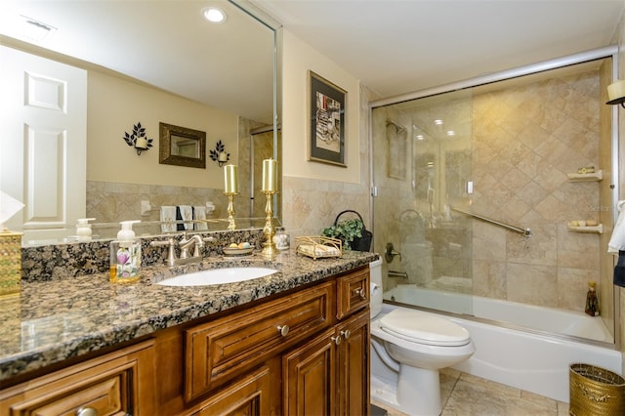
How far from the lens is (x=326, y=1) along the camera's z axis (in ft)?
5.00

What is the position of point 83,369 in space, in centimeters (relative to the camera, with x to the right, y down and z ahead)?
(-38, 27, 49)

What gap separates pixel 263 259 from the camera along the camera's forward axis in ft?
4.16

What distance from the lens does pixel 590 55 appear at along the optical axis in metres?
1.79

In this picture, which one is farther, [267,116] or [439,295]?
[439,295]

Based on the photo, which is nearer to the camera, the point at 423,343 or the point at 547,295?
the point at 423,343

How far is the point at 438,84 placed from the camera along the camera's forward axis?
8.34ft

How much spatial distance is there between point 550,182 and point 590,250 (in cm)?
60

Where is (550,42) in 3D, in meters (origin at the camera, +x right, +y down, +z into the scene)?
(1.52, -1.06, 1.91)

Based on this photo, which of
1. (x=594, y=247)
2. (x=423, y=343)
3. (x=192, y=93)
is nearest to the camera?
(x=192, y=93)

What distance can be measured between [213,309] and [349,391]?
83 centimetres

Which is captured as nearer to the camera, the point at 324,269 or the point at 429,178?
the point at 324,269

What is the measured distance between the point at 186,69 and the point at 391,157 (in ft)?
6.08

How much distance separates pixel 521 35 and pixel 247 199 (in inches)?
76.5

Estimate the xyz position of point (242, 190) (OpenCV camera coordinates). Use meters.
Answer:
(-0.36, -0.09, 1.52)

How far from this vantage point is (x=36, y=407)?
0.45 meters

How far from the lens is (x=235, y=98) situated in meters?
1.54

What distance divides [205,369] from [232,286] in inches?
8.0

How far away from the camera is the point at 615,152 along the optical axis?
1765 millimetres

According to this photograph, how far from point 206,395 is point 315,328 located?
43cm

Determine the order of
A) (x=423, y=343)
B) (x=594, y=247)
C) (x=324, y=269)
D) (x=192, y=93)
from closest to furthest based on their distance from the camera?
(x=324, y=269)
(x=192, y=93)
(x=423, y=343)
(x=594, y=247)

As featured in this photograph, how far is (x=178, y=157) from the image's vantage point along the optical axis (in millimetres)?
1261

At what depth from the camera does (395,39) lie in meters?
1.88
